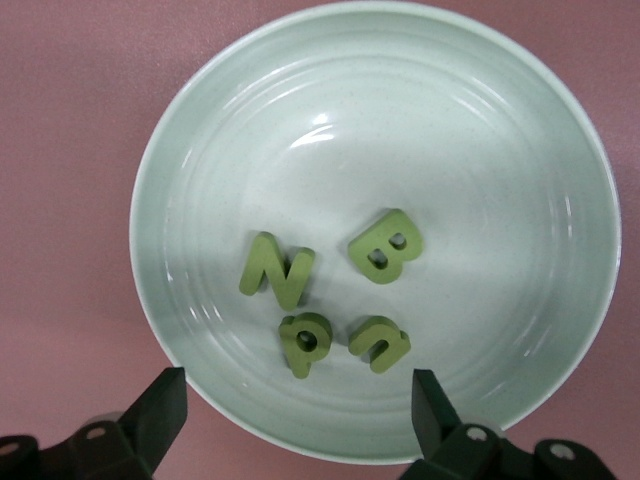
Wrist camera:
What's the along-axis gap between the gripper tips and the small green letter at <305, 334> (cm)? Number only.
3.2
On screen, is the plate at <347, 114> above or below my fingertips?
above
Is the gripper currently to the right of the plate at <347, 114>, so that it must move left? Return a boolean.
false
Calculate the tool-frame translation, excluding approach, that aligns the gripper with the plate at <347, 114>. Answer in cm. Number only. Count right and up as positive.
2.1, 11.7
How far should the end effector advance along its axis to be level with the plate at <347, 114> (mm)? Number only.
11
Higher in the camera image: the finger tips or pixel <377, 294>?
pixel <377, 294>
